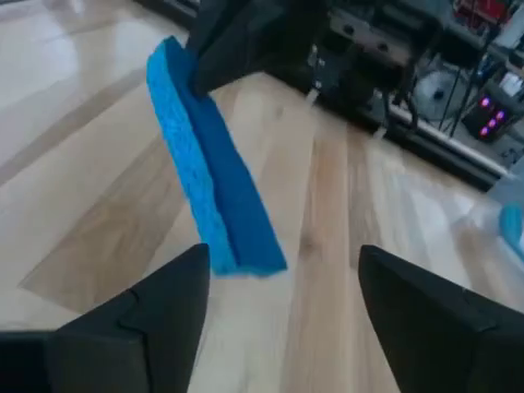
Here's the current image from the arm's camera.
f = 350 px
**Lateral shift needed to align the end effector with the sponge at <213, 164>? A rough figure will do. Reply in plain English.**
Laterally, the sponge at <213, 164> lies away from the gripper tips by 0.03 meters to the left.

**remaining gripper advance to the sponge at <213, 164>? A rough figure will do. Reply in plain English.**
Counting only the direction the gripper points, the sponge at <213, 164> is ahead of the jaw tips by 0.06 meters.

